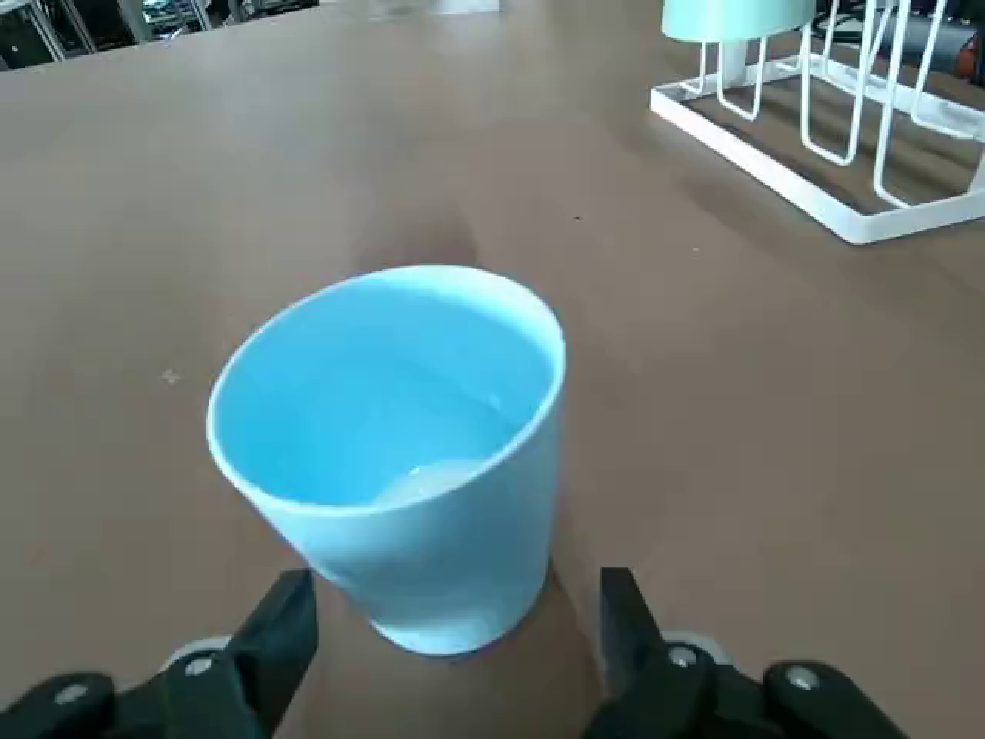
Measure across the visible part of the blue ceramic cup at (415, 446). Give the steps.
Actual size ~ 7.5 cm
Opposite edges: (304, 558), (551, 311)
Apparent size = sqrt((551 - 304)**2 + (558 - 311)**2) = 349 px
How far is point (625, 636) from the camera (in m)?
0.113
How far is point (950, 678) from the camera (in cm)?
14.2
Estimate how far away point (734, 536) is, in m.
0.177
